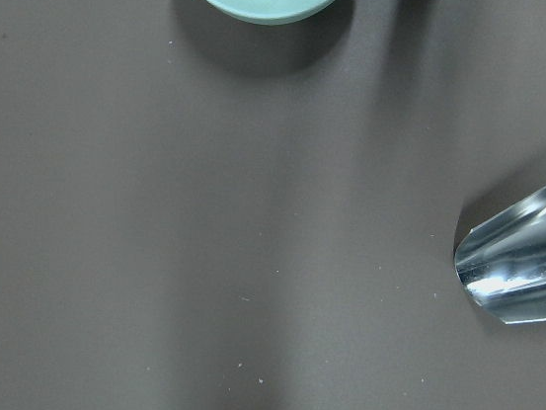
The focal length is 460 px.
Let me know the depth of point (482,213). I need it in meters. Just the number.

0.327

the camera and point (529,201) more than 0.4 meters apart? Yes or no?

No

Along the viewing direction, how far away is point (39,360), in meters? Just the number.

0.356

